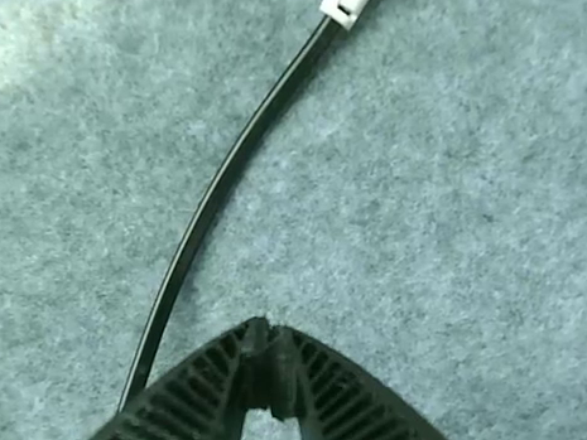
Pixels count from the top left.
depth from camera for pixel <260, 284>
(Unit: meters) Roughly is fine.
Close to 0.17 m.

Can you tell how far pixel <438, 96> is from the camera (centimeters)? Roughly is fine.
16 cm from the camera.

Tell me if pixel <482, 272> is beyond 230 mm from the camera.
No

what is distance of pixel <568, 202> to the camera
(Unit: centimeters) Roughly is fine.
It's about 17 cm away.

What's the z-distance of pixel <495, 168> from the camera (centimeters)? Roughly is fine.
The camera is 16 cm from pixel <495, 168>.

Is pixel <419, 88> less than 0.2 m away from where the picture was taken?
Yes

